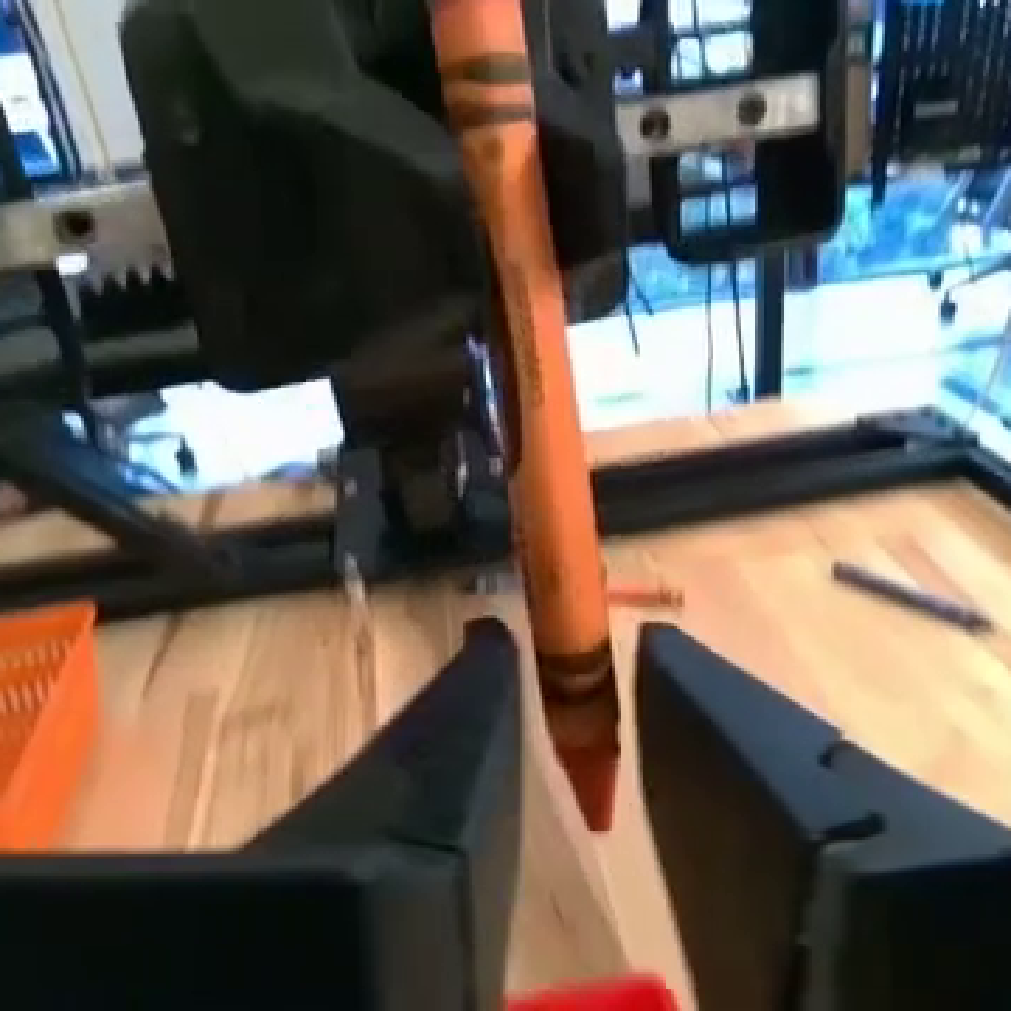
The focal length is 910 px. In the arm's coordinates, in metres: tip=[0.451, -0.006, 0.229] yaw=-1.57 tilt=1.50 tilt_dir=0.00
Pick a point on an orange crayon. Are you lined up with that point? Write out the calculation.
Orange crayon: at (490, 158)
Spot straight below the gripper: (592, 661)
Error right in the picture ≈ -0.006 m
Error up in the picture ≈ 0.003 m
Picture right, in the arm's axes = (cos(yaw), sin(yaw)) = (cos(-1.57), sin(-1.57)) = (0.001, -1.000)
Picture up, in the arm's axes = (-sin(yaw), cos(yaw)) = (1.000, 0.001)
Move = error right · picture right + error up · picture up = -0.006 · (0.001, -1.000) + 0.003 · (1.000, 0.001) = (0.003, 0.006) m
Goal = tip + move = (0.451, -0.006) + (0.003, 0.006) = (0.454, 0.000) m
Length of the move = √(0.003² + 0.006²) = 0.007 m
Lined up (within 0.02 m)? 0.007 < 0.02, so yes
